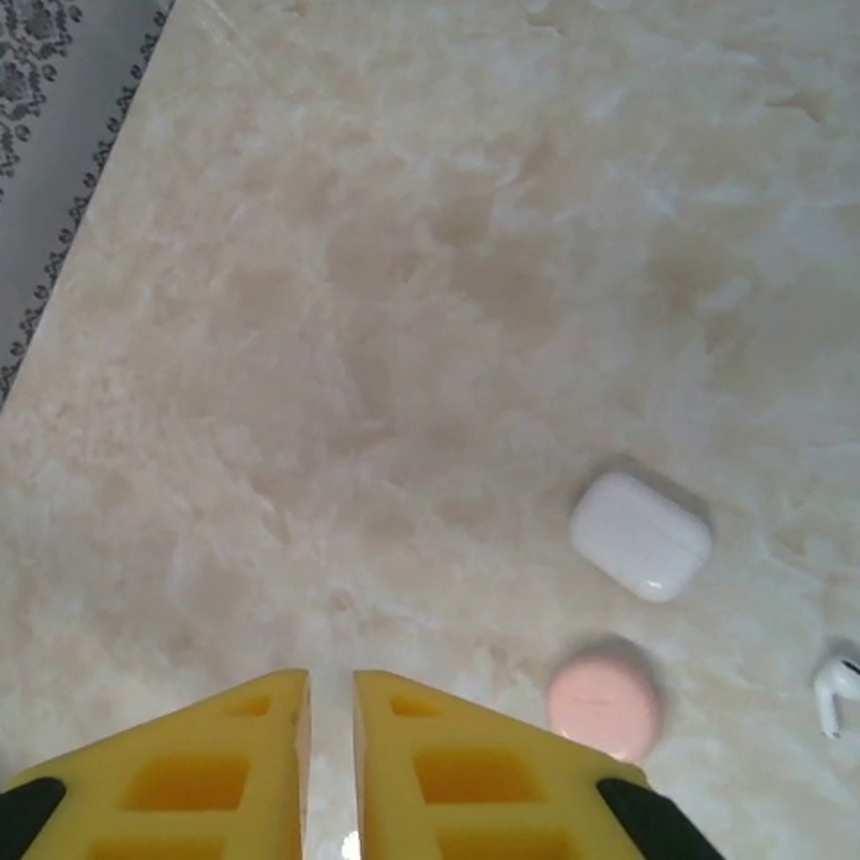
To remove the part of the pink case seen at (601, 701) from the shot by discarding one half, right or left, which half goes?
=> right
Which border of the frame, right or left, lies nearest the white earbud seen at (842, 688)?
=> right
Does the right half of the photo contain more or less of the white case seen at (636, 531) than the left half?
=> more
